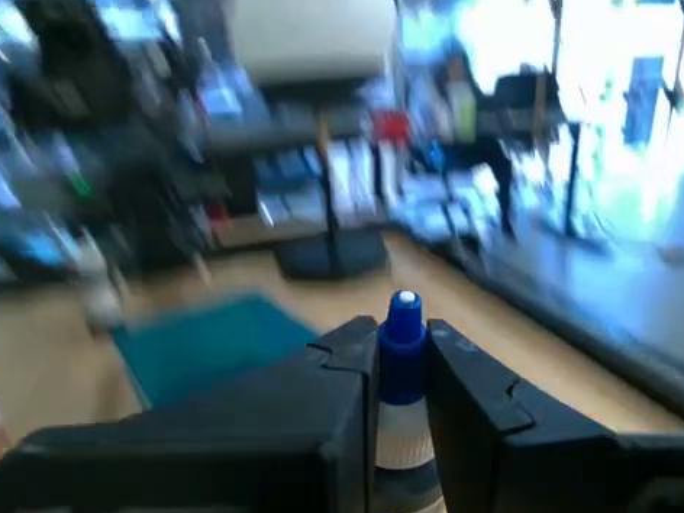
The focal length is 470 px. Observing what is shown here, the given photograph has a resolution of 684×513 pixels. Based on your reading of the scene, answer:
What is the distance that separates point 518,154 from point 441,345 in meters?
3.409

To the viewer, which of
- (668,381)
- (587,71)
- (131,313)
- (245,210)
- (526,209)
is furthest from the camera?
(526,209)

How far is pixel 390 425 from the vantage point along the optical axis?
97 mm

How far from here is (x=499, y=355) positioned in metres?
0.427

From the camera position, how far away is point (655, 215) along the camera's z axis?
11.237 feet

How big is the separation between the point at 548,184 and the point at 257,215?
3175 millimetres

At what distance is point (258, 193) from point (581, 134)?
2.673 metres

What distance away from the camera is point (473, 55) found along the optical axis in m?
3.117

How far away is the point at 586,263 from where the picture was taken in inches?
109.62

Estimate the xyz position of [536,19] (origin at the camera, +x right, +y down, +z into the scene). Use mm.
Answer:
(1335, -1623, 3165)

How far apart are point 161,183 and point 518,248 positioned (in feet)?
9.358

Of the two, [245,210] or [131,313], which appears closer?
[131,313]

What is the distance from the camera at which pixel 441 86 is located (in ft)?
8.978

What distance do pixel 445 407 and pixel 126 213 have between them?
2.122 feet

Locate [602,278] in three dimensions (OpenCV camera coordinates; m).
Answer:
(1.457, 0.126, 2.573)

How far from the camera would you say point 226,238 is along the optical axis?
76.3 cm

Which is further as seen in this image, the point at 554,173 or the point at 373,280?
the point at 554,173

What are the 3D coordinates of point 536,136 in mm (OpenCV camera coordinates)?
(1159, -710, 2753)

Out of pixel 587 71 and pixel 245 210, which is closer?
pixel 245 210

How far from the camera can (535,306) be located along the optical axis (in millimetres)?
489

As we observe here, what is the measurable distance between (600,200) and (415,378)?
4141 millimetres

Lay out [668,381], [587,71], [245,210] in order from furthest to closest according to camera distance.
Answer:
[587,71]
[245,210]
[668,381]

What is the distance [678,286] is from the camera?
2.417 m
